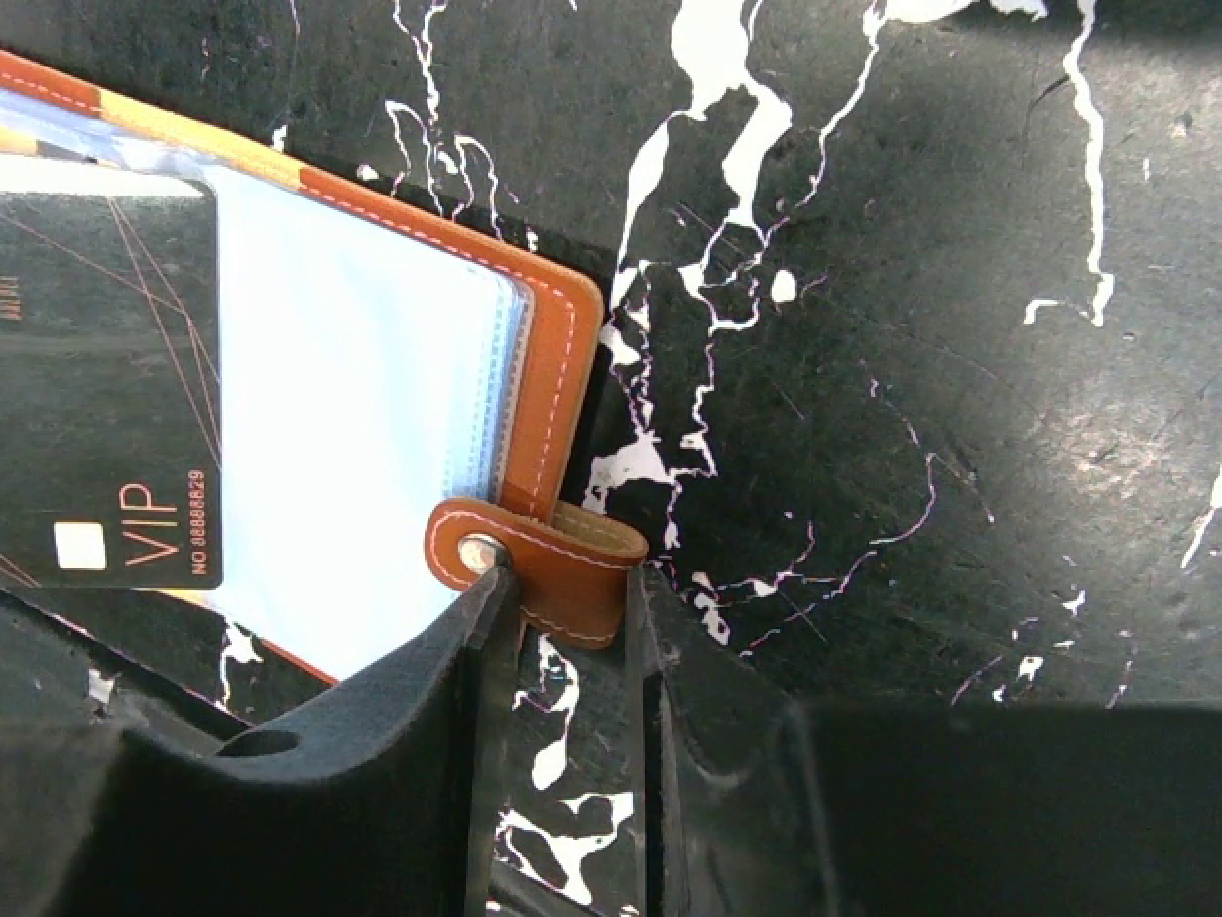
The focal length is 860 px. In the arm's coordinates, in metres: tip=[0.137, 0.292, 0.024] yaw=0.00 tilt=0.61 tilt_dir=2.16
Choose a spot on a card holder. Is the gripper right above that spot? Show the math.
Card holder: pixel (572, 546)
Where the gripper would land: (567, 587)
Gap right in the image ≈ 0.002 m
Gap up in the image ≈ 0.009 m
Image right, in the arm's axes = (cos(yaw), sin(yaw)) = (cos(0.00), sin(0.00)) = (1.000, 0.000)
Image up, in the arm's axes = (-sin(yaw), cos(yaw)) = (0.000, 1.000)
Move = gap right · image right + gap up · image up = 0.002 · (1.000, 0.000) + 0.009 · (0.000, 1.000) = (0.002, 0.009) m
Goal = tip + move = (0.137, 0.292) + (0.002, 0.009) = (0.139, 0.301) m
Length of the move = √(0.002² + 0.009²) = 0.009 m
Lined up (within 0.02 m)? 0.009 < 0.02, so yes
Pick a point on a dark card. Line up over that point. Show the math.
Dark card: pixel (52, 249)
Where the gripper would land: (567, 587)
Gap right in the image ≈ -0.091 m
Gap up in the image ≈ 0.055 m
Image right, in the arm's axes = (cos(yaw), sin(yaw)) = (cos(0.00), sin(0.00)) = (1.000, 0.000)
Image up, in the arm's axes = (-sin(yaw), cos(yaw)) = (0.000, 1.000)
Move = gap right · image right + gap up · image up = -0.091 · (1.000, 0.000) + 0.055 · (0.000, 1.000) = (-0.091, 0.055) m
Goal = tip + move = (0.137, 0.292) + (-0.091, 0.055) = (0.046, 0.347) m
Length of the move = √((-0.091)² + 0.055²) = 0.106 m
Lined up already (within 0.02 m)? 0.106 ≥ 0.02, so no
